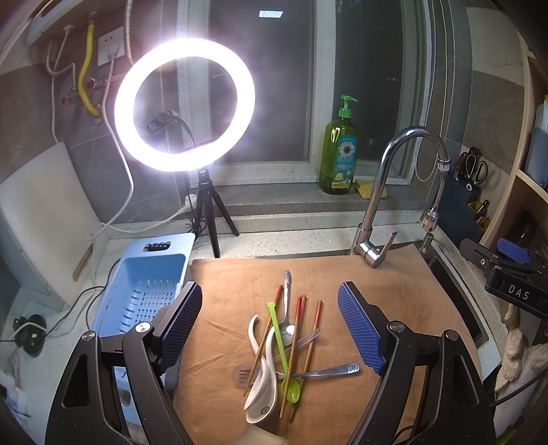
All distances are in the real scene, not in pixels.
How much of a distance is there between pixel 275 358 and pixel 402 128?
80.0 centimetres

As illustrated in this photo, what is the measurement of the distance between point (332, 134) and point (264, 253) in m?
0.355

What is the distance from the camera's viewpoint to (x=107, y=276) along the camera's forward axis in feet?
1.404

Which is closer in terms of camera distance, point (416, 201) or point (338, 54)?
point (338, 54)

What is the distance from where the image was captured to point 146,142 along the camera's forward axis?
1.022 feet

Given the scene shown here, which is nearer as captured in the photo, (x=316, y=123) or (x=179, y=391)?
(x=179, y=391)

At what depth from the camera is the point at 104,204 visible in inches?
18.97

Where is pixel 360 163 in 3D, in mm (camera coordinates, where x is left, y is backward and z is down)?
(-321, -680, -230)

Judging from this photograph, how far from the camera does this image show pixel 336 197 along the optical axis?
1.904ft

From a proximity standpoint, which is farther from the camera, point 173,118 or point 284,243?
point 284,243

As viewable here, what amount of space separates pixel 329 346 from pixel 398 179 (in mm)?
651

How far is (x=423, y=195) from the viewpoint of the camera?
0.607 m

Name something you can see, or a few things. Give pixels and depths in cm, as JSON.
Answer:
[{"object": "soap bottle", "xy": [338, 154], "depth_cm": 50.8}, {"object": "green plastic spoon", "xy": [284, 356], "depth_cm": 26.9}, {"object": "metal handle", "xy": [328, 371], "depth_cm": 25.3}, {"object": "light blue slotted drainer basket", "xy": [144, 291], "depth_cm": 40.1}, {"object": "tripod", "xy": [204, 185], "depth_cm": 43.9}, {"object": "metal spoon", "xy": [286, 308], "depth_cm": 35.1}]

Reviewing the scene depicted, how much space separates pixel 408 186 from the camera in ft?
2.212

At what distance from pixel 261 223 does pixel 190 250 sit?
228 mm

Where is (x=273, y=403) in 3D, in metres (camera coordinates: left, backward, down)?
(-0.004, -0.207, 0.230)

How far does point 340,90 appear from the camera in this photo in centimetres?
50.0

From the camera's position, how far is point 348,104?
0.459 meters
